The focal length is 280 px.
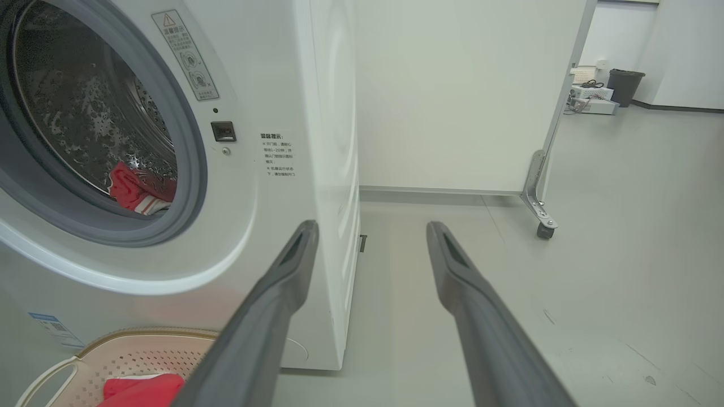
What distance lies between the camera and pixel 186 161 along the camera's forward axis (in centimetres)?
30.0

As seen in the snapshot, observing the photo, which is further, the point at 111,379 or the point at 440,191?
the point at 440,191

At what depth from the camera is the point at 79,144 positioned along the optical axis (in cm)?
45.9

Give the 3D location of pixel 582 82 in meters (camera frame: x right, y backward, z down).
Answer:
(2.024, -2.457, -1.087)

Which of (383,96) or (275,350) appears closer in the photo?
(275,350)

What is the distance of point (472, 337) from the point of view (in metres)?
0.067

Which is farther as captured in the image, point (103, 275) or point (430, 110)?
point (430, 110)

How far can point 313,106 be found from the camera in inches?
10.54

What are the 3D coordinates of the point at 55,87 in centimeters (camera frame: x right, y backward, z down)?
(-49.9, -43.3, -18.9)

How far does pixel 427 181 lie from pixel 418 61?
15.15 inches

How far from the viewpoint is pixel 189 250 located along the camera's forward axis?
0.379 m

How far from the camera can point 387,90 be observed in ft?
2.697

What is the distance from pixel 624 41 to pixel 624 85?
0.490 meters

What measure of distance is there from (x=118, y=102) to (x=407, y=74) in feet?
2.291

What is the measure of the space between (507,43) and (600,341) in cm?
74.0

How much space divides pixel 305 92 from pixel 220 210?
186 millimetres

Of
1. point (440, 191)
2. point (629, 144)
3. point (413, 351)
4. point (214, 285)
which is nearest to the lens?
point (214, 285)

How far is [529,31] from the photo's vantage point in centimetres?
70.6

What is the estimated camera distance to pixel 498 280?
2.347 ft

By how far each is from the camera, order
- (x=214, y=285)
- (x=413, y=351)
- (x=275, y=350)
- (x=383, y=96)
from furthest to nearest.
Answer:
(x=383, y=96) → (x=413, y=351) → (x=214, y=285) → (x=275, y=350)

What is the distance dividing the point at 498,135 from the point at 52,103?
1029 millimetres

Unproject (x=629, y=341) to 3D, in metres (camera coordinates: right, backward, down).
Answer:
(0.568, -0.557, 0.293)

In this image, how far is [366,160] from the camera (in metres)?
0.956
